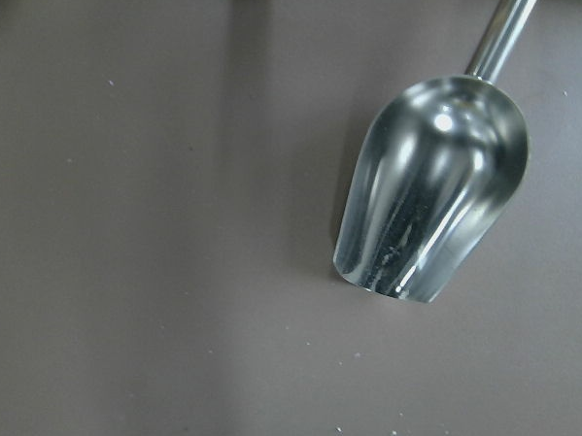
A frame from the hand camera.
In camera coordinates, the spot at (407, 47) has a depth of 294 millimetres.
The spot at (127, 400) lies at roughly 311 millimetres from the camera.
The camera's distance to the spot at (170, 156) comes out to 296 millimetres.
